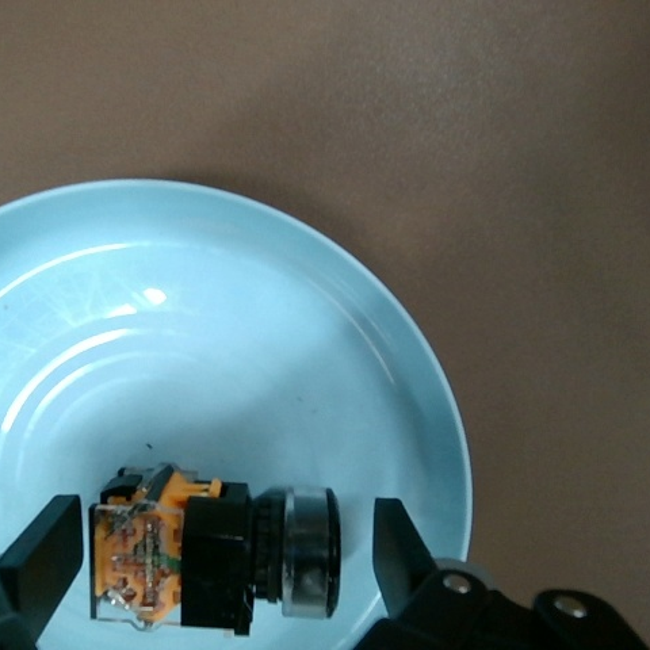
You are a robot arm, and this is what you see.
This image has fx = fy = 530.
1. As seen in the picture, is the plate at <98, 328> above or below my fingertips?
The plate at <98, 328> appears above the fingertips in the picture.
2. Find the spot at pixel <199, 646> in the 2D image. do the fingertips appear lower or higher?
The fingertips are higher in the 2D image.
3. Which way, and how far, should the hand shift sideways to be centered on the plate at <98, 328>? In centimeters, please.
It comes to 3.7 centimeters to the left.
